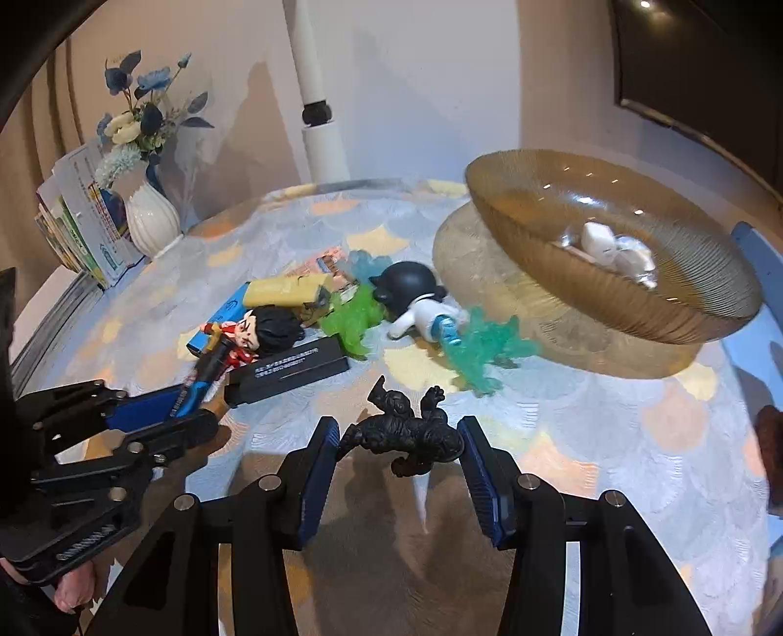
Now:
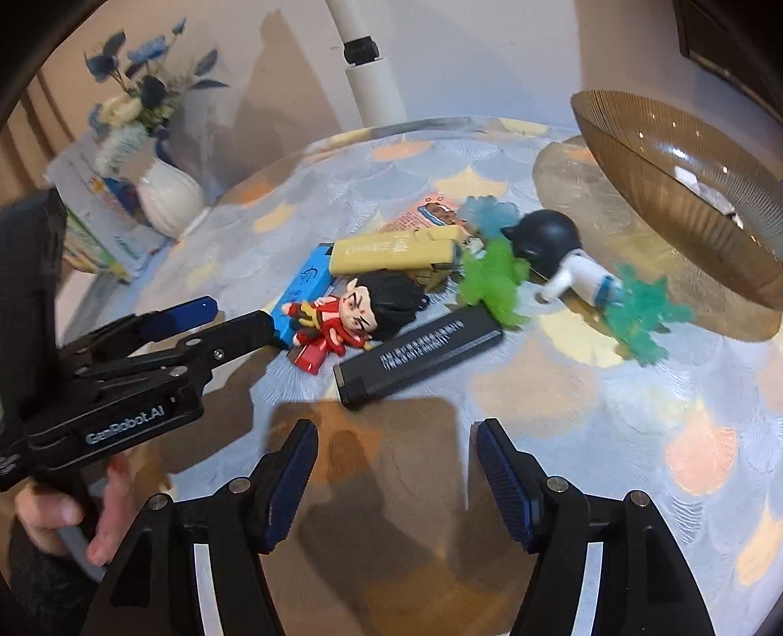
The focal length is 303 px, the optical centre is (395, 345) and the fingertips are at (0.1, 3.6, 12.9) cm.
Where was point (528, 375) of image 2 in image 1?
[357, 395]
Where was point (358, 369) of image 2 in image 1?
[239, 376]
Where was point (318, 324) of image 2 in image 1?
[222, 341]
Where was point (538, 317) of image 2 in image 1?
[384, 350]
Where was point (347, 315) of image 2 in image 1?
[238, 335]
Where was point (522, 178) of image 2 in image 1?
[426, 235]
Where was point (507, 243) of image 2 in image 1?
[372, 289]
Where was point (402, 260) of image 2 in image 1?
[285, 298]
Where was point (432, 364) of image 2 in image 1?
[287, 377]
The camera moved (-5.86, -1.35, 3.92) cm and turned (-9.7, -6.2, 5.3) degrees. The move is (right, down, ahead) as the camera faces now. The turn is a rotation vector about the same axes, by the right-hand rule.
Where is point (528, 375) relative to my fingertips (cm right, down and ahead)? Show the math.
Same point in image 1: (357, 395)
Lens distortion: too large to triangulate
Depth: about 12.6 cm
Right of the camera: about 6.0 cm
Down from the camera: about 1.3 cm
From the fingertips = (right, down, depth) - fingertips = (6.0, 1.3, 12.6) - (0.1, 3.6, 12.9) = (5.9, -2.3, -0.3) cm
If I closed now, would that point be between the fingertips? no
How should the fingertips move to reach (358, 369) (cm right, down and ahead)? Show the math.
Same point in image 1: (239, 376)
Lens distortion: too large to triangulate
Depth: about 13.7 cm
Right of the camera = (x - centre x) * depth / focal length = (358 - 395) * 13.7 / 303 = -1.7 cm
Down from the camera = (y - centre y) * depth / focal length = (369 - 345) * 13.7 / 303 = 1.1 cm
From the fingertips = (right, down, depth) - fingertips = (-1.7, 1.1, 13.7) - (0.1, 3.6, 12.9) = (-1.8, -2.5, 0.8) cm
If I closed now, would that point be between the fingertips? no
